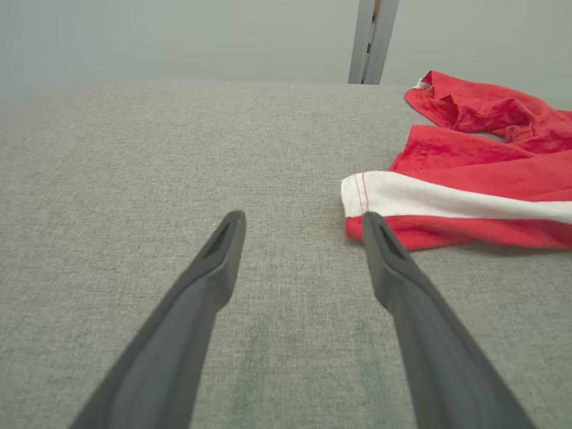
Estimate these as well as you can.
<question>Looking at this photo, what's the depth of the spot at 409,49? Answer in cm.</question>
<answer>About 59.5 centimeters</answer>
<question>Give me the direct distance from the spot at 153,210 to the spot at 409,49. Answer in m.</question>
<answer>About 0.642 meters</answer>
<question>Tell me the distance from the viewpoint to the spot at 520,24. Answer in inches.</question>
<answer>About 21.8 inches</answer>
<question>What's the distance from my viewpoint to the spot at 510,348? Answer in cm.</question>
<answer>About 13.7 centimeters</answer>
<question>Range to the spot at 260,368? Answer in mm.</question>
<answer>About 133 millimeters</answer>
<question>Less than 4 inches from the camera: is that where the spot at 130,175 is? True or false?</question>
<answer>False</answer>
